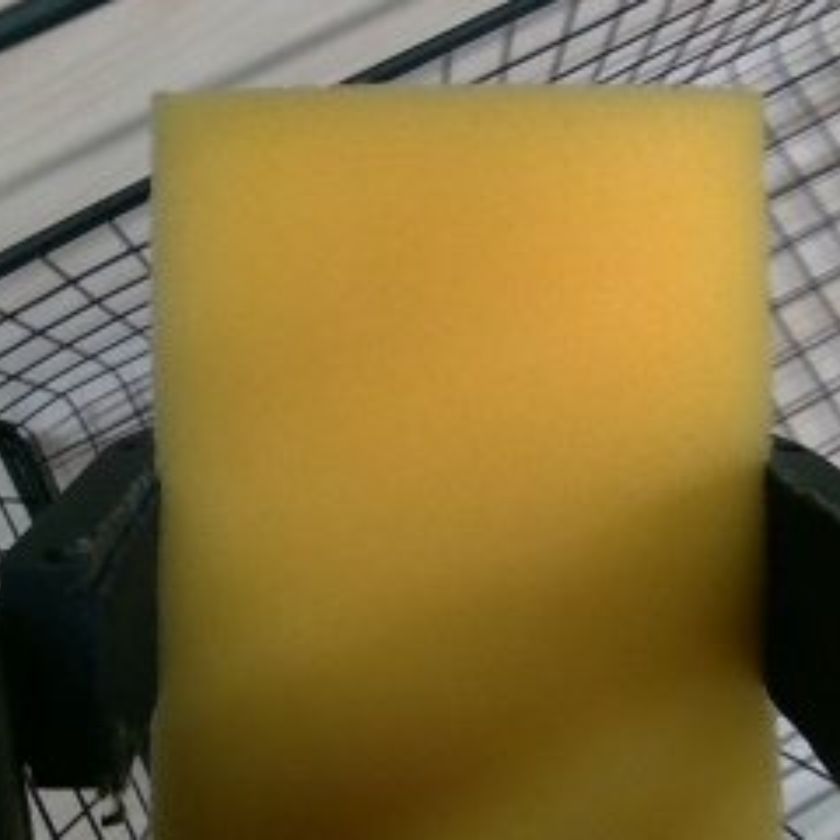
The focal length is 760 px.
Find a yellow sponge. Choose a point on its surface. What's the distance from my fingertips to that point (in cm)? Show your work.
Where the fingertips would meet: pixel (446, 470), depth ≈ 11.4 cm
Yellow sponge: pixel (460, 288), depth ≈ 7.8 cm
Forward = object depth - fingertip depth = 7.8 - 11.4 = -3.6 cm
Right of the fingertips ≈ -0.2 cm
Down from the fingertips ≈ -2.1 cm
Distance = sqrt(forward^2 + right^2 + down^2) = sqrt((-3.6)^2 + (-0.2)^2 + (-2.1)^2) = 4.2 cm
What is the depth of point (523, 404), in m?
0.079
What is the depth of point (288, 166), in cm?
7.7
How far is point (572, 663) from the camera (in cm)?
7.9
